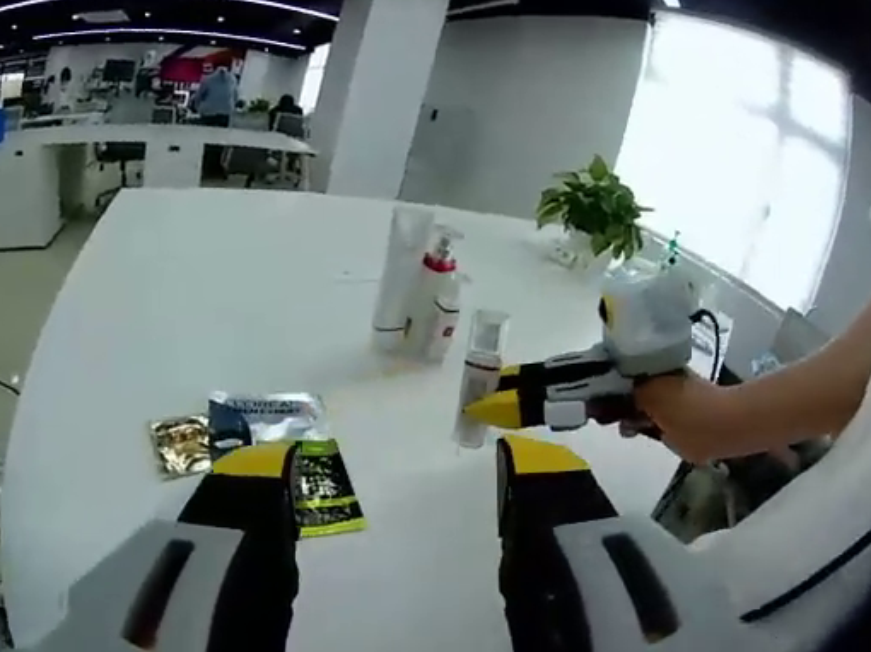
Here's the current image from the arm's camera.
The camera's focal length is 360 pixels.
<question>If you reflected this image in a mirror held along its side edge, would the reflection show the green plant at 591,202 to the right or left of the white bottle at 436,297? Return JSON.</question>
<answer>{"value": "left"}</answer>
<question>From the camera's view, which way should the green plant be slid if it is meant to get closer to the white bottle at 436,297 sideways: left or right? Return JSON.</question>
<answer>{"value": "left"}</answer>
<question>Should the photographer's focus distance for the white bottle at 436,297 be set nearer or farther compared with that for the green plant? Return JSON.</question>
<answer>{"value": "nearer"}</answer>
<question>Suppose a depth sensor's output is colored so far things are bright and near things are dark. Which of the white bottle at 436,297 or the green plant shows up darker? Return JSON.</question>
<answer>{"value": "the white bottle"}</answer>
